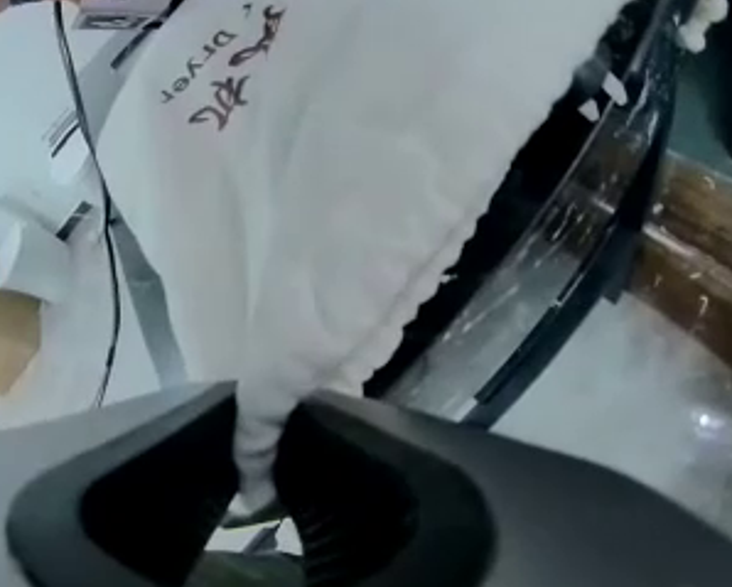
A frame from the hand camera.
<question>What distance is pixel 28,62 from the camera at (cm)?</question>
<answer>130.6 centimetres</answer>
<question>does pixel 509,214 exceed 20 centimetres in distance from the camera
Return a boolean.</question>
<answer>false</answer>
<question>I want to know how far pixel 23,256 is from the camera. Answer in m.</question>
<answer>1.611 metres</answer>
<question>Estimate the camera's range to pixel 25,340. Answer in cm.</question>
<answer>171.4 centimetres</answer>
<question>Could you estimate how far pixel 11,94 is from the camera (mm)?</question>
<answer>1340 millimetres</answer>
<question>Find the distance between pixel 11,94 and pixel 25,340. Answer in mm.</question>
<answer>1581 millimetres</answer>
